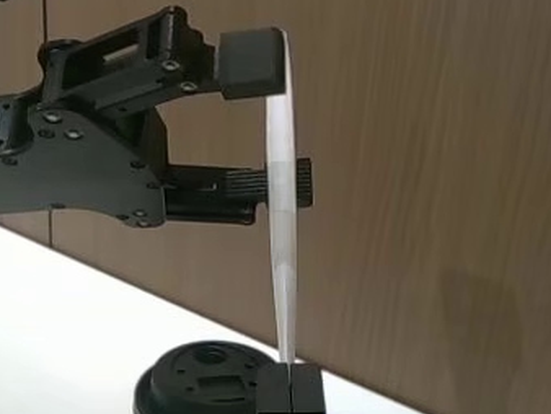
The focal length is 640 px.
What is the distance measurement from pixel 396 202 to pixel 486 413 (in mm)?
172

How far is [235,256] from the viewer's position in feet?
1.924

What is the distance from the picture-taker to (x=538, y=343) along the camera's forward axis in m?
0.445

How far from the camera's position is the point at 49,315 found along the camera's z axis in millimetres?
588

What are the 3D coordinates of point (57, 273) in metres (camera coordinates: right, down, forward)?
(-0.235, 0.071, 0.678)

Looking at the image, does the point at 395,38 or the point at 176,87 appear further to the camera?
the point at 395,38

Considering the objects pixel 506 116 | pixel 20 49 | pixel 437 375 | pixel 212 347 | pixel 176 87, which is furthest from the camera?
pixel 20 49

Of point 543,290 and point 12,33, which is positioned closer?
point 543,290

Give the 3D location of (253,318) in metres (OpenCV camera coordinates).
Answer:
(-0.021, 0.104, 0.590)

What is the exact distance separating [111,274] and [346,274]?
0.959 feet

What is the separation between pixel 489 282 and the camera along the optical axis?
455 mm

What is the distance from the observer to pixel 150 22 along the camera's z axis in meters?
0.191

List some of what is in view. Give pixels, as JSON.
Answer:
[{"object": "straw", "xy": [286, 224]}]

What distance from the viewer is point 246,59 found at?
0.186 m

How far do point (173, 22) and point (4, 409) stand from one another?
1.221ft

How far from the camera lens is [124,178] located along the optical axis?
0.231 meters

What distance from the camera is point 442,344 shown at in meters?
0.487
